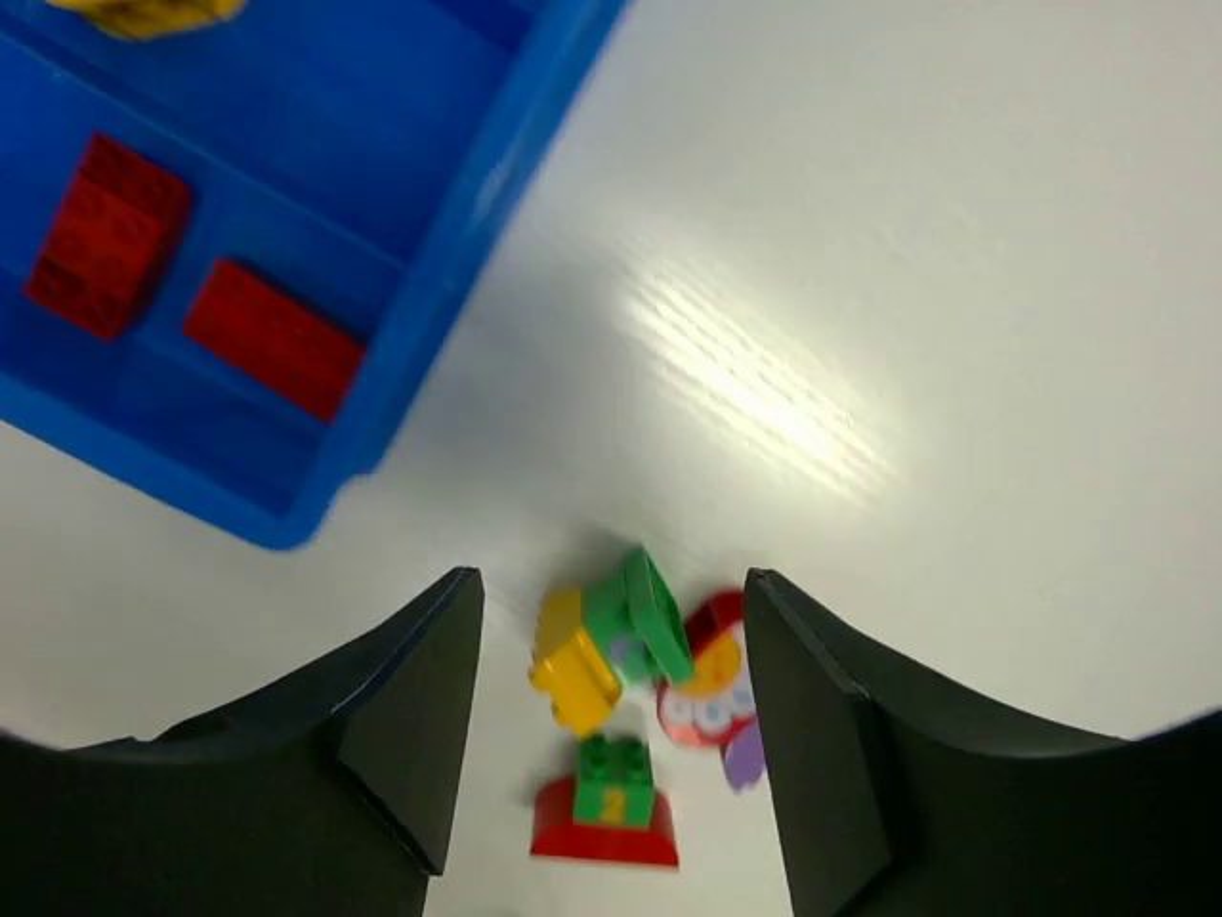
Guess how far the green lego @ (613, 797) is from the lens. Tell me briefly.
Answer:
The green lego @ (613, 797) is at a depth of 30.5 cm.
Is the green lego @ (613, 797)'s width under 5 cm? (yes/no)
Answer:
yes
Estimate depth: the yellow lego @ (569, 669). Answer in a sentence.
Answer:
Judging by eye, the yellow lego @ (569, 669) is 26.2 cm from the camera.
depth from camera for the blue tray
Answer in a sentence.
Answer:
In this image, the depth of the blue tray is roughly 27.0 cm.
